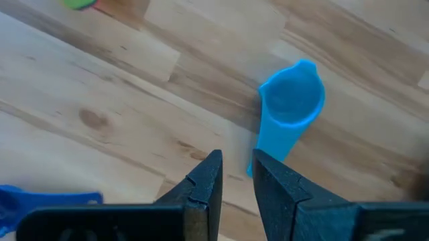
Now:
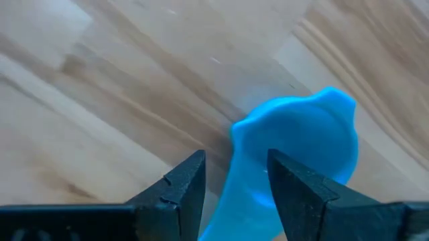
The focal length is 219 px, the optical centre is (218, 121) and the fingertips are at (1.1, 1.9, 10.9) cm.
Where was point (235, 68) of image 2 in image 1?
[252, 61]
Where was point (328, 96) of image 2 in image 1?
[300, 64]
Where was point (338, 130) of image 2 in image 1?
[311, 82]
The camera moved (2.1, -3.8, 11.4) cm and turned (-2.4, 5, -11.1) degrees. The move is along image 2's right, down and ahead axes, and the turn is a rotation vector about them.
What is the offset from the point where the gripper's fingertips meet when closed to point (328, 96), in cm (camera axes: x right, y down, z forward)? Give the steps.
Same point in image 1: (300, 64)
Lens distortion: small
Without the rotation = (300, 64) rotated by (2.4, -5, 11.1) degrees = (290, 71)
Parallax in x = 290 - 328 = -38 px
Pixels from centre = 290 - 218 = 72 px
Depth = (focal length * move right - pixels from centre * move ahead) / parallax = (219 * 2.1 - 72 * 11.4) / (-38) = (459.9 - 820.8) / (-38) = -360.9 / (-38) = 9.5 cm
Right of the camera = (x - centre x) * depth / focal length = (328 - 218) * 9.5 / 219 = 4.8 cm
Down from the camera = (y - centre y) * depth / focal length = (96 - 121) * 9.5 / 219 = -1.1 cm
Offset = (right, down, depth) - fingertips = (4.8, -1.1, 9.5) - (1.1, 1.9, 10.9) = (3.7, -3.0, -1.4) cm
Would closing now pinch that exact spot? no
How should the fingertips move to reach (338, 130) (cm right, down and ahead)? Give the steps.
Same point in image 1: (311, 82)
Lens distortion: small
Without the rotation = (311, 82) rotated by (2.4, -5, 11.1) degrees = (296, 90)
Parallax in x = 296 - 338 = -42 px
Pixels from centre = 296 - 218 = 78 px
Depth = (focal length * move right - pixels from centre * move ahead) / parallax = (219 * 2.1 - 78 * 11.4) / (-42) = (459.9 - 889.2) / (-42) = -429.3 / (-42) = 10.2 cm
Right of the camera = (x - centre x) * depth / focal length = (338 - 218) * 10.2 / 219 = 5.6 cm
Down from the camera = (y - centre y) * depth / focal length = (130 - 121) * 10.2 / 219 = 0.4 cm
Offset = (right, down, depth) - fingertips = (5.6, 0.4, 10.2) - (1.1, 1.9, 10.9) = (4.5, -1.5, -0.7) cm
Would closing now pinch that exact spot? maybe
